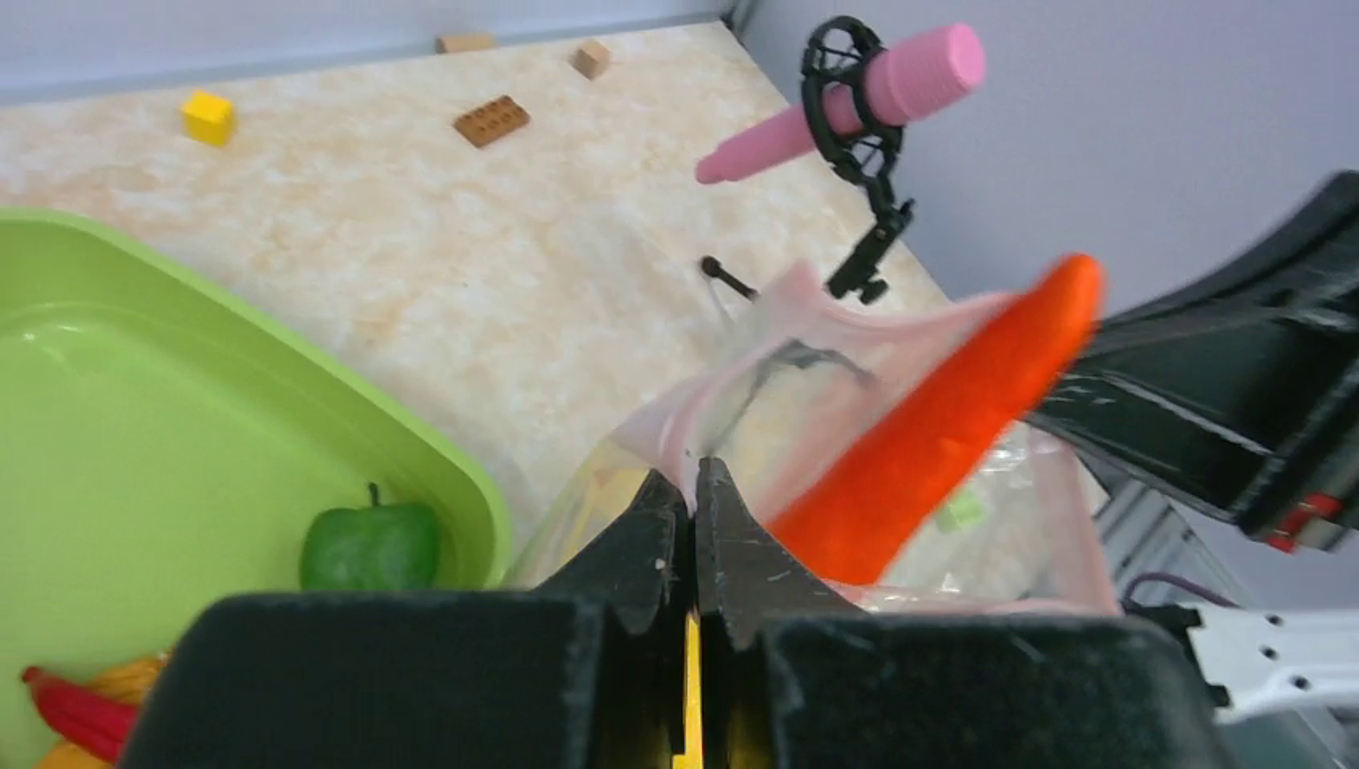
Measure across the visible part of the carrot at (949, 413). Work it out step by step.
Actual size ≈ 2.6 cm
Endpoints: (920, 383), (985, 451)
Apparent size = √((985 - 920)² + (451 - 383)²) = 94 px
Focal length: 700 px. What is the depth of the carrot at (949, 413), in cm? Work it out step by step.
Depth = focal length · actual size / apparent size = 700 · 2.6 / 94 = 19.4 cm
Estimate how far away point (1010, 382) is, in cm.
18.7
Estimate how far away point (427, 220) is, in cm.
55.9
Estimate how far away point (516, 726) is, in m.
0.030
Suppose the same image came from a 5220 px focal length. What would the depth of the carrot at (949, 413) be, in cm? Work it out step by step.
Depth = focal length · actual size / apparent size = 5220 · 2.6 / 94 = 144.4 cm
